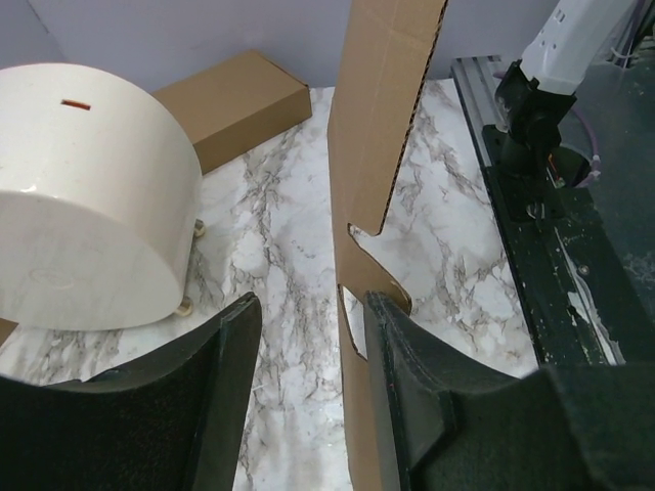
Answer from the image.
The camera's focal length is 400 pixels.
1. Splitting the image down the middle and listing items per half, on which half's list, left or right, does the cream cylinder at pixel (100, 178) not appear?
right
2. Which half of the picture would contain the cream cylinder at pixel (100, 178), right or left, after a flip that keeps the top and bottom edges where they are?
right
